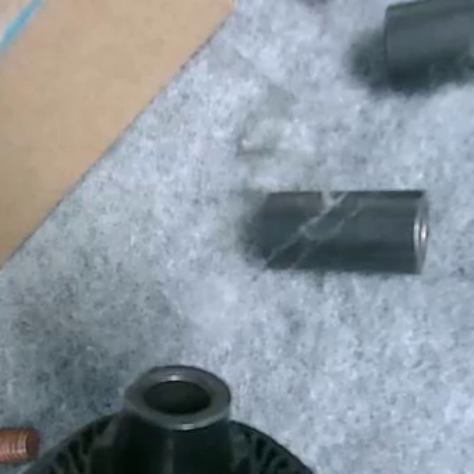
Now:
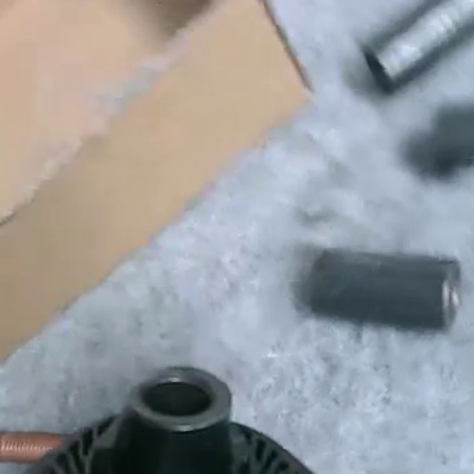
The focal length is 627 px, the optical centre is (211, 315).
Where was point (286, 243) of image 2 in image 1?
[225, 183]
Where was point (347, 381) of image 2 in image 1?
[314, 338]
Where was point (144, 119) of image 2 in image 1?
[33, 58]
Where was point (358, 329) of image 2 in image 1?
[320, 278]
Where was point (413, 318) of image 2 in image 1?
[381, 262]
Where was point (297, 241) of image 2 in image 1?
[237, 180]
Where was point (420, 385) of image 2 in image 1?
[392, 332]
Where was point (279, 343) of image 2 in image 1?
[232, 302]
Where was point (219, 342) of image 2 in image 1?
[166, 306]
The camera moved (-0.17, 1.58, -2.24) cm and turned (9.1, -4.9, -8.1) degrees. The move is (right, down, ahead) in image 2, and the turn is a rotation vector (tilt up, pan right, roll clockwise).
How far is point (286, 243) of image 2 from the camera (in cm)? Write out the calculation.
Same point in image 1: (225, 183)
Lens distortion: small
With the camera's turn undone = (225, 183) rotated by (-9.1, 4.9, 8.1) degrees = (289, 291)
Shift in y = 291 - 243 = 48 px
Pixels from centre = 291 - 315 = -24 px
Depth = (focal length × move down - pixels from centre × move ahead) / shift = (627 × 1.58 - (-24) × (-2.24)) / 48 = (990.66 - 53.76) / 48 = 936.9 / 48 = 19.5 cm
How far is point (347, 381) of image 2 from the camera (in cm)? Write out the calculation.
Same point in image 1: (314, 338)
Lens distortion: small
With the camera's turn undone = (314, 338) rotated by (-9.1, 4.9, 8.1) degrees = (361, 459)
Shift in y = 459 - 381 = 78 px
Pixels from centre = 459 - 315 = 144 px
Depth = (focal length × move down - pixels from centre × move ahead) / shift = (627 × 1.58 - 144 × (-2.24)) / 78 = (990.66 - (-322.56)) / 78 = 1313.22 / 78 = 16.8 cm
